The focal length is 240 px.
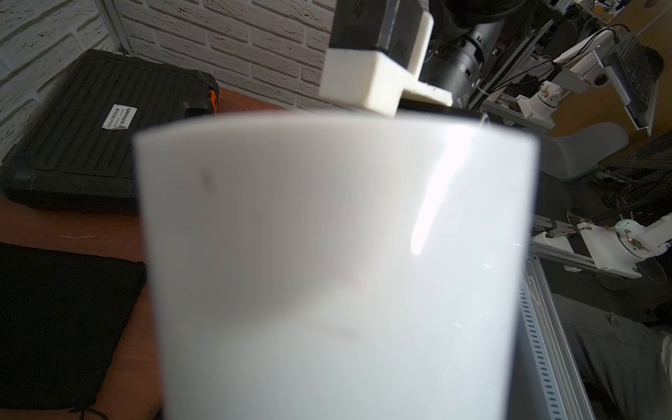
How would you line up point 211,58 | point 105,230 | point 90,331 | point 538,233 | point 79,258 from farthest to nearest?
point 538,233 > point 211,58 > point 105,230 > point 79,258 > point 90,331

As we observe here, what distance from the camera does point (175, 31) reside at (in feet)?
2.02

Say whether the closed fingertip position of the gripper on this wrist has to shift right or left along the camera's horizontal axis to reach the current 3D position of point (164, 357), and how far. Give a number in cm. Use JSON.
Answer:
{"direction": "left", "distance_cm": 4.0}

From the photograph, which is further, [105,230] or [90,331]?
[105,230]

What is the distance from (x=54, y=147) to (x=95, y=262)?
0.20 metres

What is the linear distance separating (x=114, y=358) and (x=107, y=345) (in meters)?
0.02

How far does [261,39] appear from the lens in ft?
2.02

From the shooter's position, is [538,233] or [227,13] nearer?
[227,13]

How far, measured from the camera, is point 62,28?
51.3 cm

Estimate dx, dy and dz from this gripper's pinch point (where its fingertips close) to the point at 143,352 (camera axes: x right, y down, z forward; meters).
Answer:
(-0.299, 0.152, 0.280)

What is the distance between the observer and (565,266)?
2.351 ft

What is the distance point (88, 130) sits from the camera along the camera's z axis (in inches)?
17.29

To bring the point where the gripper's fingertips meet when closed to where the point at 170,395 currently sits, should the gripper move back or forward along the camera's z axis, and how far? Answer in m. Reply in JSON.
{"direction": "back", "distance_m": 0.041}

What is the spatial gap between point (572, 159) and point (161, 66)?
169.7cm

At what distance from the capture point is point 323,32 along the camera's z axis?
1.944 ft

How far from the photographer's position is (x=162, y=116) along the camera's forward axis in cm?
49.6

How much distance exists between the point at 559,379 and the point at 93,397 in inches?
34.46

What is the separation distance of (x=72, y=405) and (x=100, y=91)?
0.53 meters

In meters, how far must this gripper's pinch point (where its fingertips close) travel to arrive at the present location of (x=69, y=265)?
0.52

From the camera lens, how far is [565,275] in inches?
27.88

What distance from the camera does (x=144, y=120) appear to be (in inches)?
18.89

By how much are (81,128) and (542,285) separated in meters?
1.11

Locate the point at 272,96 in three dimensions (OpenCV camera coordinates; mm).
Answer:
(-183, -358, 745)

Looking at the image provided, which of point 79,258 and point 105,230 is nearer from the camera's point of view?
point 79,258

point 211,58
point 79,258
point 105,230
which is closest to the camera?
point 79,258

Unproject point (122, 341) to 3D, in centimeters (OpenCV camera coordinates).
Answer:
(-33.2, 18.6, 37.5)

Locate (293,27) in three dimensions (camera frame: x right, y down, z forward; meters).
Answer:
(-0.094, -0.443, 0.588)
